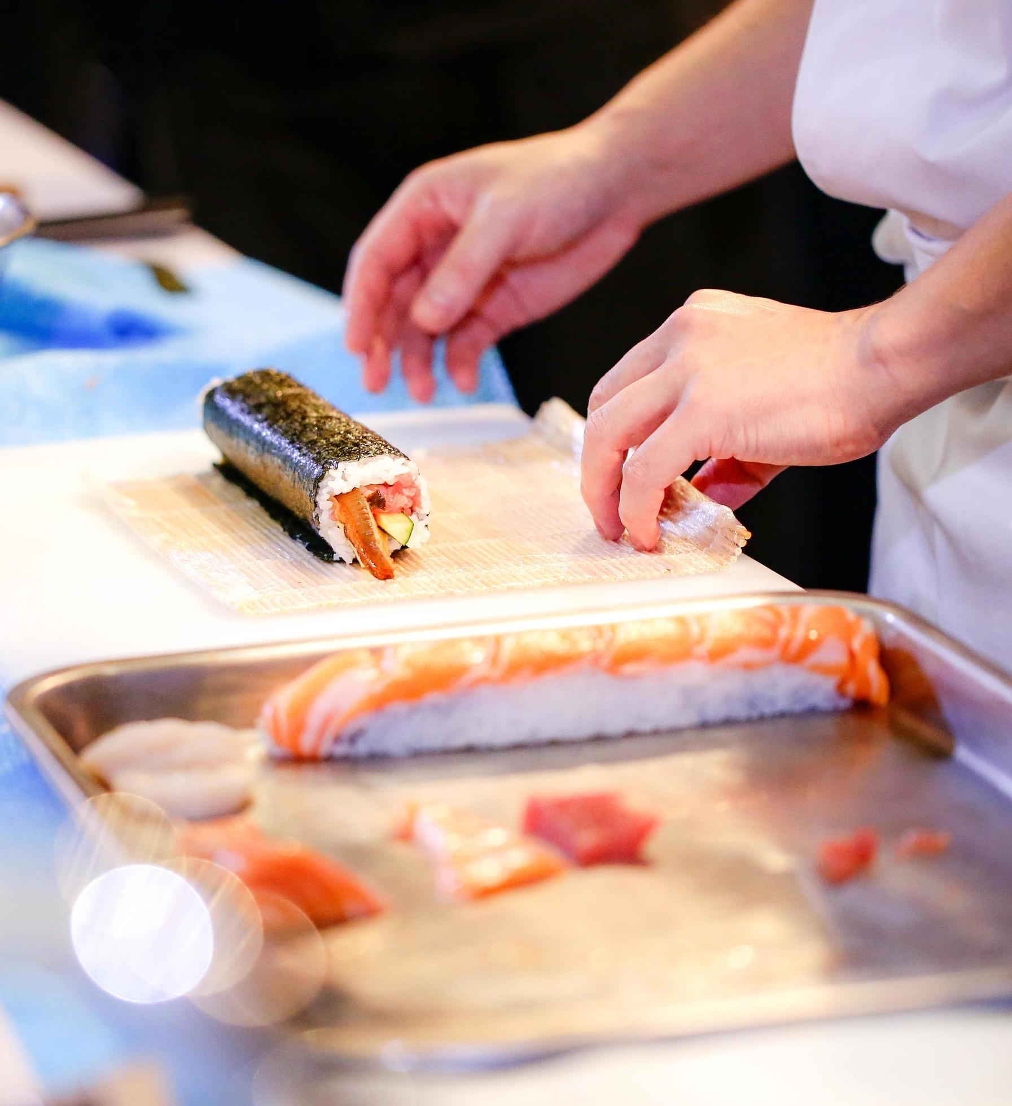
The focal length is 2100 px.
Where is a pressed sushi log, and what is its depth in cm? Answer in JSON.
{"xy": [574, 684], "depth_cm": 81.8}
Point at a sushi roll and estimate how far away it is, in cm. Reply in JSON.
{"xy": [320, 466], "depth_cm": 101.7}
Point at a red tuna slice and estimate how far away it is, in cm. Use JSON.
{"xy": [590, 828], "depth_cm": 73.1}
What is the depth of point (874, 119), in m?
1.015
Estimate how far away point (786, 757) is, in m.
0.802
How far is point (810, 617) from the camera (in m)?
0.859
